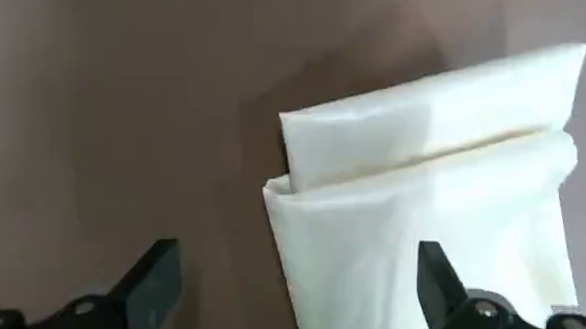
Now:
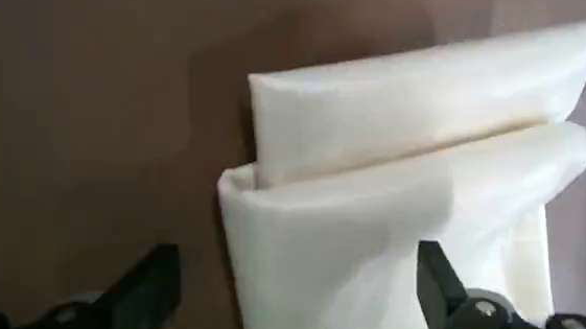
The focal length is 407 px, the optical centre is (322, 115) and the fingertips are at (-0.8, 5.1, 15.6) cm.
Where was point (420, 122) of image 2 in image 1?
[419, 138]
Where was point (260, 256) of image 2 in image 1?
[294, 240]
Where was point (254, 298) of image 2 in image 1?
[293, 269]
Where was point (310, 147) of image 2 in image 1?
[327, 162]
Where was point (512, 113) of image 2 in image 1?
[502, 126]
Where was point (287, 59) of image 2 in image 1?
[317, 94]
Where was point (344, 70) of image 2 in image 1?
[353, 102]
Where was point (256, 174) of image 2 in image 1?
[290, 182]
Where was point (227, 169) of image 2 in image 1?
[269, 179]
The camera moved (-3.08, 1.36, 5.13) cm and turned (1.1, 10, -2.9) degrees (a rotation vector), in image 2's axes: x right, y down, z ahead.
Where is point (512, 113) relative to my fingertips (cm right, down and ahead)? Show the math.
Match in image 1: (502, 126)
Lens distortion: small
With the camera's turn undone = (502, 126) rotated by (-1.1, -10, 2.9) degrees = (422, 140)
Shift in x = 422 - 512 = -90 px
Pixels from centre = 422 - 322 = 100 px
Depth = (focal length * move right - pixels from centre * move ahead) / shift = (407 * (-3.08) - 100 * 5.13) / (-90) = (-1253.56 - 513) / (-90) = -1766.56 / (-90) = 19.6 cm
Right of the camera = (x - centre x) * depth / focal length = (512 - 322) * 19.6 / 407 = 9.1 cm
Down from the camera = (y - centre y) * depth / focal length = (113 - 115) * 19.6 / 407 = -0.1 cm
From the fingertips = (right, down, depth) - fingertips = (9.1, -0.1, 19.6) - (-0.8, 5.1, 15.6) = (9.9, -5.2, 4.0) cm
Between the fingers? no
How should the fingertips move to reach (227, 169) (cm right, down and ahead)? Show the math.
Match in image 1: (269, 179)
Lens distortion: small
With the camera's turn undone = (269, 179) rotated by (-1.1, -10, 2.9) degrees = (190, 185)
Shift in x = 190 - 227 = -37 px
Pixels from centre = 190 - 322 = -132 px
Depth = (focal length * move right - pixels from centre * move ahead) / shift = (407 * (-3.08) - (-132) * 5.13) / (-37) = (-1253.56 - (-677.16)) / (-37) = -576.4 / (-37) = 15.6 cm
Right of the camera = (x - centre x) * depth / focal length = (227 - 322) * 15.6 / 407 = -3.6 cm
Down from the camera = (y - centre y) * depth / focal length = (169 - 115) * 15.6 / 407 = 2.1 cm
From the fingertips = (right, down, depth) - fingertips = (-3.6, 2.1, 15.6) - (-0.8, 5.1, 15.6) = (-2.8, -3.0, 0.0) cm
Between the fingers? no
